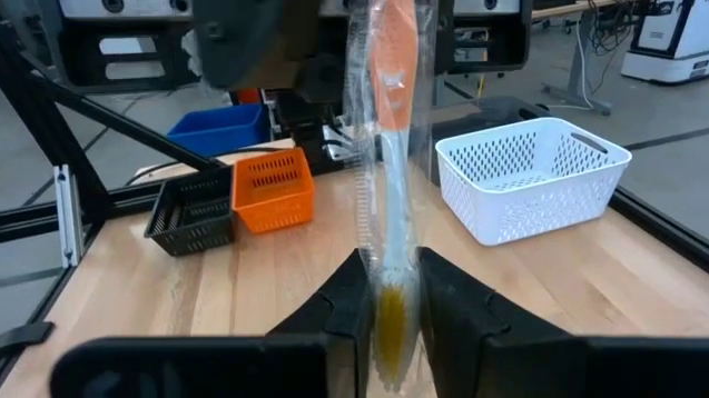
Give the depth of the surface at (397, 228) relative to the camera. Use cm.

9 cm

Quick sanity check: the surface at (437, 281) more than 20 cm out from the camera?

no

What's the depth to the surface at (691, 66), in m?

2.76 m

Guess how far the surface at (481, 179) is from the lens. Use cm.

53 cm

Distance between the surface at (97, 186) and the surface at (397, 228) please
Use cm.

64 cm

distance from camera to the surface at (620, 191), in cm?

46 cm

